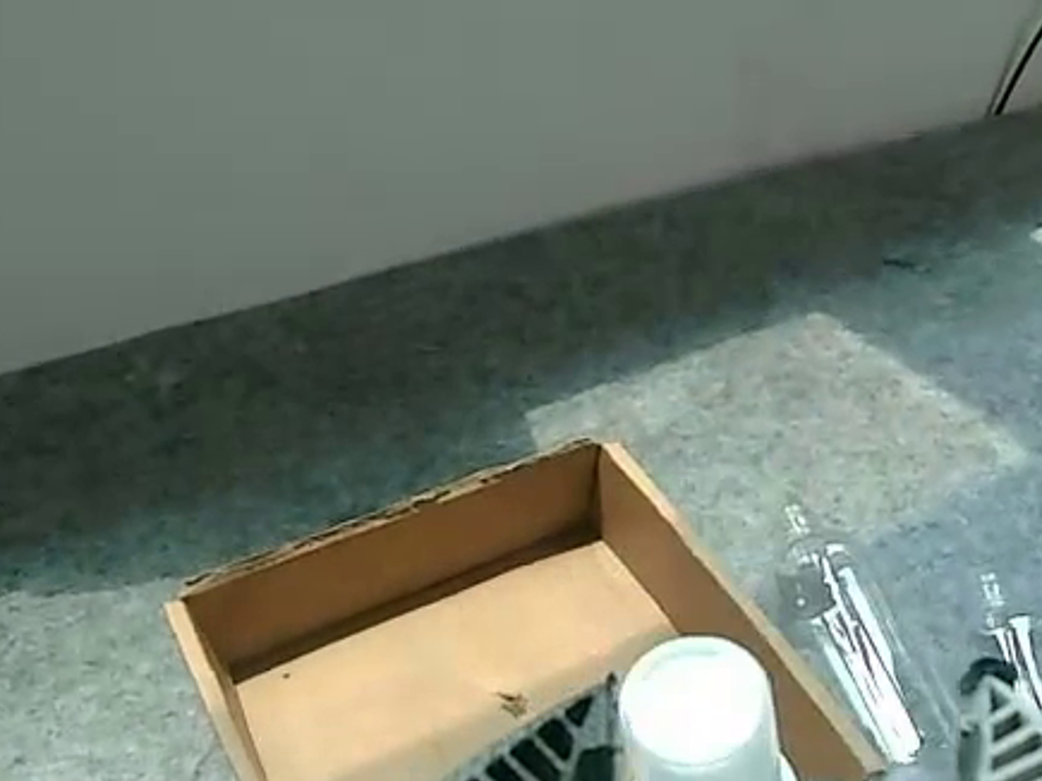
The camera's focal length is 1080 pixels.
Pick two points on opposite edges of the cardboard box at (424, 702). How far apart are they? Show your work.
Actual size: about 15.5 cm
Edges: (232, 763), (749, 601)
Size in pixels = sqrt((749 - 232)^2 + (763 - 601)^2) = 542 px
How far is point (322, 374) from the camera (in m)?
0.45
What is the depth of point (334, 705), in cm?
34.6
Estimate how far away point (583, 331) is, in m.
0.48
